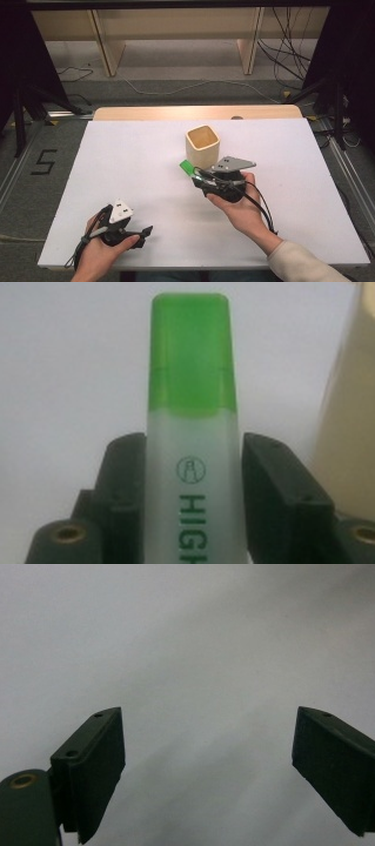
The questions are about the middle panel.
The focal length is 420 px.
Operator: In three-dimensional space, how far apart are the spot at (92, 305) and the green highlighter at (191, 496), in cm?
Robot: around 32.3 centimetres
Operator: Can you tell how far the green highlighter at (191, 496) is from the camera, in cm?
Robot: around 8.5 centimetres
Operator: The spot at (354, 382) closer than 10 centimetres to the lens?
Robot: no
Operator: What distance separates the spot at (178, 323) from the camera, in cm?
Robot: around 10.8 centimetres
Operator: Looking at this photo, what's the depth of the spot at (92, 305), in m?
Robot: around 0.372 metres
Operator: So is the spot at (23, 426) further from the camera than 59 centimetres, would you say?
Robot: no
